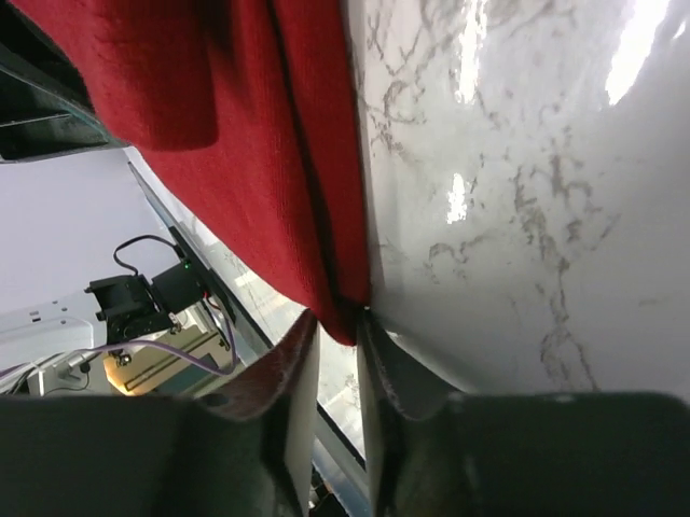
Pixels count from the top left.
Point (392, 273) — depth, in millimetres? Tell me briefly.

Roughly 115 mm from the viewpoint.

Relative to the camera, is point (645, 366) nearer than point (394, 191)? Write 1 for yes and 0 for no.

1

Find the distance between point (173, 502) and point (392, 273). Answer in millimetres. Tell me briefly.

Just about 90 mm.

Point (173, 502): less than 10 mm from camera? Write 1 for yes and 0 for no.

0

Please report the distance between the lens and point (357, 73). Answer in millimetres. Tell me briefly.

82 mm.

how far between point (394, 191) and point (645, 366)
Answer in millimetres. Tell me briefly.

Around 55 mm, point to point.

